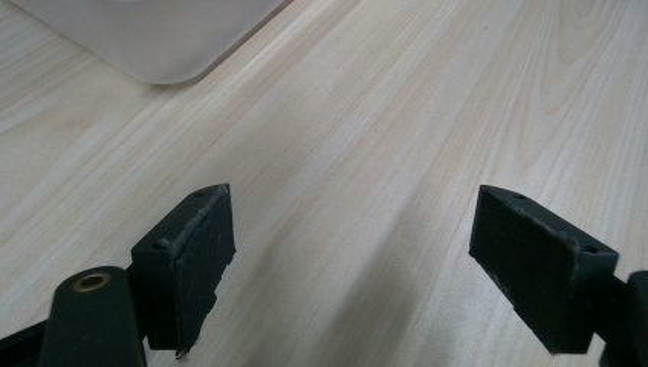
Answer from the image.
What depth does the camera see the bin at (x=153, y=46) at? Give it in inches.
About 6.2 in
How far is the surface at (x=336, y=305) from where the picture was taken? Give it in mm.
About 119 mm
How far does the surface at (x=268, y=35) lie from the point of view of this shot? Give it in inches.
About 6.9 in
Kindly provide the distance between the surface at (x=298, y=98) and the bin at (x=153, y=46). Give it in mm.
About 74 mm
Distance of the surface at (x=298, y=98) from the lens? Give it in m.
About 0.158 m
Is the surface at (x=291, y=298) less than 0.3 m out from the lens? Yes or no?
Yes
